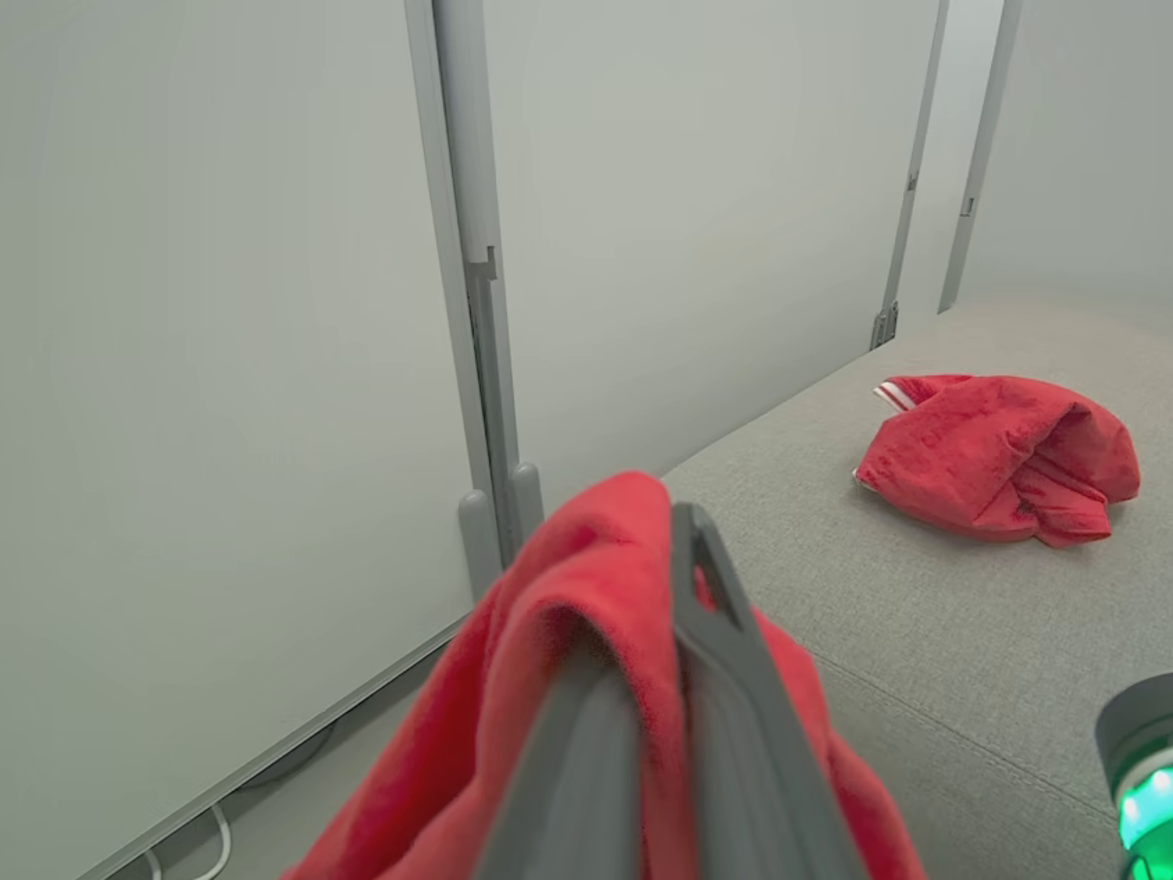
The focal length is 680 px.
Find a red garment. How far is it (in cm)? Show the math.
Location: (998, 460)
Endpoints: (879, 431), (1138, 488)
Span in pixels = sqrt((1138 - 879)^2 + (488 - 431)^2) = 265 px
Actual span: about 18.6 cm
Distance from the camera = focal length * actual span / span in pixels = 680 * 18.6 / 265 = 47.7 cm
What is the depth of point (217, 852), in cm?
63.7
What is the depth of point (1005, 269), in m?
1.348
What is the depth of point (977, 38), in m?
1.194
